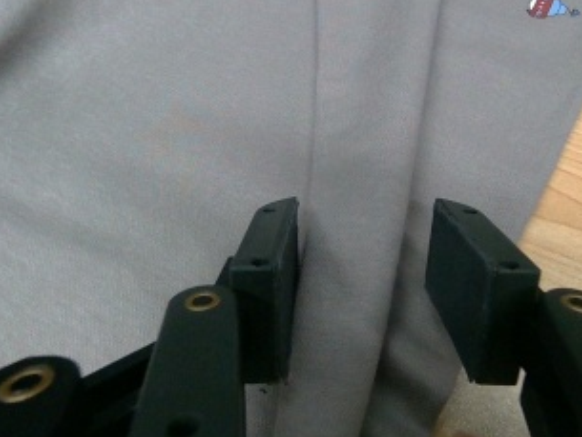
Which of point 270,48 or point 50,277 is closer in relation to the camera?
point 50,277

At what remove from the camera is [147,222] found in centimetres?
10.8

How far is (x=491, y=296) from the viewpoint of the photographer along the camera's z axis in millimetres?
66

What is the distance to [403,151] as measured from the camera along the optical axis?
10.7 cm

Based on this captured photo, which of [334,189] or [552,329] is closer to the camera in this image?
[552,329]

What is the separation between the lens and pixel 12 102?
0.495 ft

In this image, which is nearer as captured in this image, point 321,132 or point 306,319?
point 306,319

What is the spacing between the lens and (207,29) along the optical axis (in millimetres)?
165

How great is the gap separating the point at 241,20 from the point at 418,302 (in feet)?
0.431

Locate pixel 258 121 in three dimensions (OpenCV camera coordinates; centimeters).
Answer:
(-1.0, -3.0, 12.9)

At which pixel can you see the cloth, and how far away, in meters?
(369,275), 0.092 meters

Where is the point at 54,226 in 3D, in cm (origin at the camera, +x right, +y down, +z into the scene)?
(-6.0, 0.2, 11.1)

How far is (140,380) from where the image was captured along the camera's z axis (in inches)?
2.60

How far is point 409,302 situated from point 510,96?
0.089m

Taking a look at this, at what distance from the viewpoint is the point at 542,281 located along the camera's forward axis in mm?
105

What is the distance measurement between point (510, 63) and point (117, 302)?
0.470 feet

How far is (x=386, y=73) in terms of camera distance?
12.8 cm
